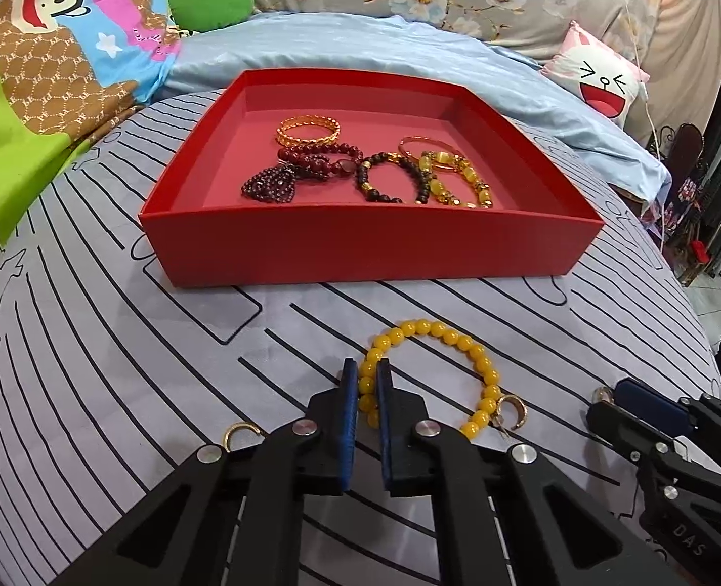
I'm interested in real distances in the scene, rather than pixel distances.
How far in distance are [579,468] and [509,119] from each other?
45.6cm

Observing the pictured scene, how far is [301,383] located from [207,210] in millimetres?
78

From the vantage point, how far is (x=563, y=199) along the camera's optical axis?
17.0 cm

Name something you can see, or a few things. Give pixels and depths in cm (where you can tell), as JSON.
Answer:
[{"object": "yellow bead bracelet", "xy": [448, 333]}, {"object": "dark bead bracelet", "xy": [395, 178]}, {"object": "gold bangle", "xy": [308, 128]}, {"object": "red tray", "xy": [366, 251], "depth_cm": 13.5}]

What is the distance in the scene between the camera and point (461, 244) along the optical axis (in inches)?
5.47

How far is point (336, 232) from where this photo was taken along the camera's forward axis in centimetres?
12.3

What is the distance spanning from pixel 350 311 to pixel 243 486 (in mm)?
96

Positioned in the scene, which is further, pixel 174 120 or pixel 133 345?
pixel 174 120

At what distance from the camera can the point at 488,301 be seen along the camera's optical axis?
160 mm

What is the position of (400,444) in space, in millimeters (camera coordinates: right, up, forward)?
(10, -40, 75)

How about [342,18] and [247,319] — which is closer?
[247,319]

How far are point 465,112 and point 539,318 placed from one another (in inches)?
9.50

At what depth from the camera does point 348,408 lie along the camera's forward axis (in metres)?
0.089

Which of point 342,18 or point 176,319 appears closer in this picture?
point 176,319

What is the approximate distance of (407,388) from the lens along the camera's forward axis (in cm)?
12.7

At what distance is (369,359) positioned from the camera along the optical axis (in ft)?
0.431

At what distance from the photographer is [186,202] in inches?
5.83

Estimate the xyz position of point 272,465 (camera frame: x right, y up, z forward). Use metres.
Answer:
(-0.021, -0.040, 0.063)
